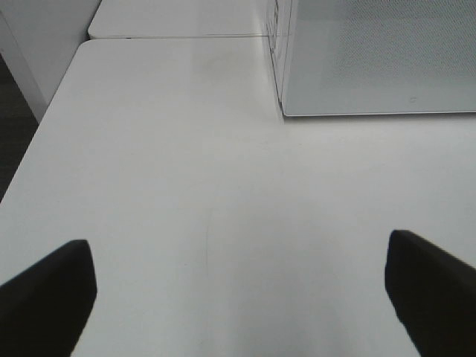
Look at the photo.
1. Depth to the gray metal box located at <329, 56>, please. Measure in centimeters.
About 45.1 cm.
